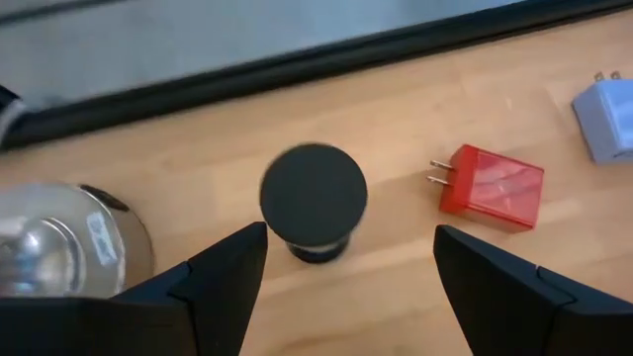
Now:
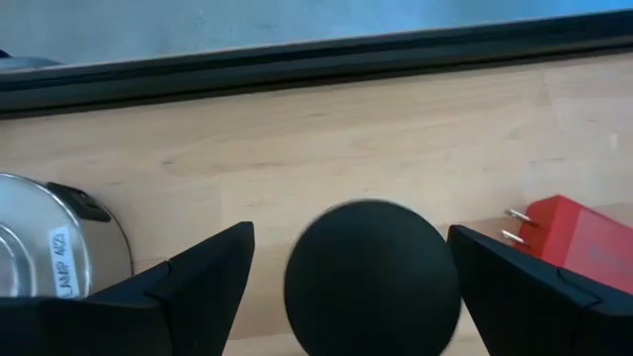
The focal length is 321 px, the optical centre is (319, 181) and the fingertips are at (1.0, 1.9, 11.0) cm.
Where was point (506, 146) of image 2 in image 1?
[429, 116]
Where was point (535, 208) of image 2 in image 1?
[453, 157]
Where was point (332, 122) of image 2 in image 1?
[294, 115]
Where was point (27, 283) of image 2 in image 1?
[77, 260]
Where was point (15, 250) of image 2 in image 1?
[67, 236]
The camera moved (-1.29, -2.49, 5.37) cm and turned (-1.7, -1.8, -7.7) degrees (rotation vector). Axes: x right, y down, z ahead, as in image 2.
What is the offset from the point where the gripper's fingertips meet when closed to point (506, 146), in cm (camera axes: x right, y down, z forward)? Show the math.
Match in image 1: (429, 116)
Lens distortion: small
Corrected for the turn = (429, 116) rotated by (1.7, 1.8, 7.7) degrees = (450, 122)
Parallax in x = 450 − 506 = -56 px
Pixels from centre = 450 − 319 = 131 px
Depth = (focal length × move right − pixels from centre × move ahead) / parallax = (321 × (-1.29) − 131 × 5.37) / (-56) = (-414.09 − 703.47) / (-56) = -1117.56 / (-56) = 20.0 cm
Right of the camera ≈ 11.8 cm
Down from the camera ≈ -2.2 cm
From the fingertips = (right, down, depth) − fingertips = (11.8, -2.2, 20.0) − (1.0, 1.9, 11.0) = (10.8, -4.1, 9.0) cm
Between the fingers? no
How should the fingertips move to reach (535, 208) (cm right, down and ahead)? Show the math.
Match in image 1: (453, 157)
Lens distortion: small
Corrected for the turn = (453, 157) rotated by (1.7, 1.8, 7.7) degrees = (468, 166)
Parallax in x = 468 − 535 = -67 px
Pixels from centre = 468 − 319 = 149 px
Depth = (focal length × move right − pixels from centre × move ahead) / parallax = (321 × (-1.29) − 149 × 5.37) / (-67) = (-414.09 − 800.13) / (-67) = -1214.22 / (-67) = 18.1 cm
Right of the camera = (x − centre x) × depth / focal length = (535 − 319) × 18.1 / 321 = 12.2 cm
Down from the camera = (y − centre y) × depth / focal length = (208 − 181) × 18.1 / 321 = 1.5 cm
From the fingertips = (right, down, depth) − fingertips = (12.2, 1.5, 18.1) − (1.0, 1.9, 11.0) = (11.2, -0.4, 7.1) cm
Between the fingers? no
